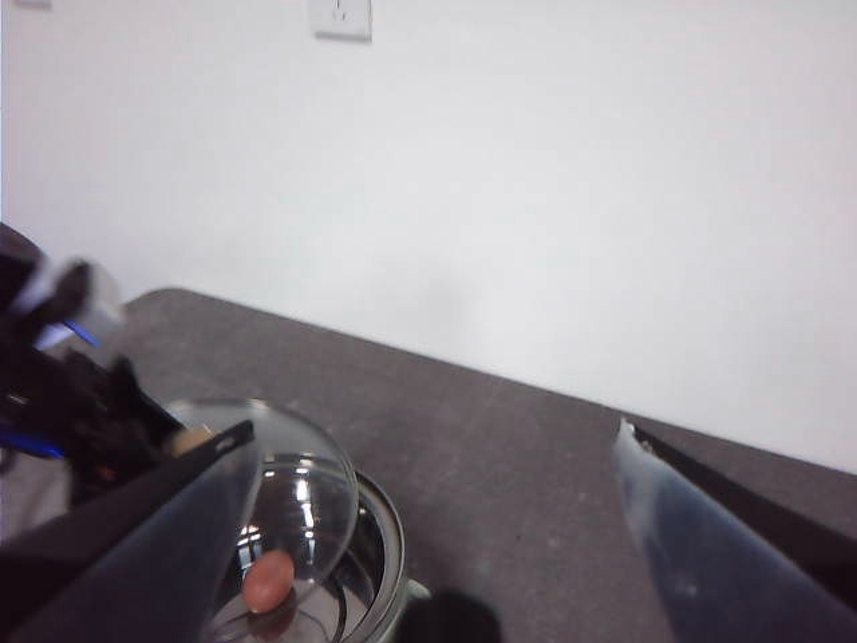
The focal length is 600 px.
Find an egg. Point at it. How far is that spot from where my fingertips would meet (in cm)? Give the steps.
Where the fingertips would meet: at (438, 436), depth ≈ 13.4 cm
Egg: at (269, 579), depth ≈ 53.0 cm
Ahead = object depth − fingertip depth = 53.0 − 13.4 = 39.6 cm
Right of the fingertips ≈ -14.8 cm
Down from the fingertips ≈ 20.1 cm
Total distance = √(ahead² + right² + down²) = √(39.6² + (-14.8)² + 20.1²) = 46.8 cm
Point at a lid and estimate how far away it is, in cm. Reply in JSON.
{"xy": [301, 516], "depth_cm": 57.4}
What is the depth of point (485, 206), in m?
0.830
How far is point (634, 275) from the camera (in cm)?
79.8
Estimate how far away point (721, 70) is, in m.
0.648
